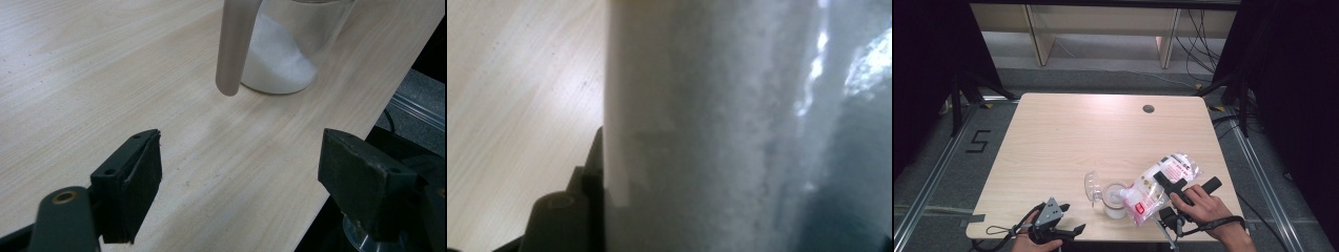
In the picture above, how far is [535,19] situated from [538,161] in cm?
15.6

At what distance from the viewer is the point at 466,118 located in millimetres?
219

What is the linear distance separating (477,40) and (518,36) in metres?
0.033

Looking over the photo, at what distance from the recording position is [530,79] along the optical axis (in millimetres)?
259

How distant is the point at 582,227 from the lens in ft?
0.218

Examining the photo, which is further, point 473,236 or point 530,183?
point 530,183

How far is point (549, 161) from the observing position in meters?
0.355

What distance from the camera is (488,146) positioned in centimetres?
25.4

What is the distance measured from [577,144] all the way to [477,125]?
16.9 centimetres

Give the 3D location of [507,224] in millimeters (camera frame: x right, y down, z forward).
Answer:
(-168, 102, 341)

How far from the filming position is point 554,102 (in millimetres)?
306

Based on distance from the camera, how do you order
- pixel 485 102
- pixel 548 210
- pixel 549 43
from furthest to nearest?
pixel 549 43, pixel 485 102, pixel 548 210

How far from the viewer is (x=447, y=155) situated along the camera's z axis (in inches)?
8.68

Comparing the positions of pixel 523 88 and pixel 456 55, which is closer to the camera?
pixel 456 55

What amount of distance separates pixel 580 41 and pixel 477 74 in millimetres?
105

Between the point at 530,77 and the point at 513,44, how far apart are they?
1.47 inches

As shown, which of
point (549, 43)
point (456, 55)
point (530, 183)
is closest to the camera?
point (456, 55)

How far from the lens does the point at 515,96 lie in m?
0.252

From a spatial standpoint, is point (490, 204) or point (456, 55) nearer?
point (456, 55)

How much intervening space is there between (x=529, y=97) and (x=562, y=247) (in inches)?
9.20

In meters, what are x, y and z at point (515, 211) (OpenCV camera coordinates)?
(-0.161, 0.090, 0.344)

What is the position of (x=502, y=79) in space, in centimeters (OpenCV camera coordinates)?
(-11.8, -3.3, 23.2)

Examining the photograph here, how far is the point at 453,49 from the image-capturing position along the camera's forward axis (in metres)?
0.184
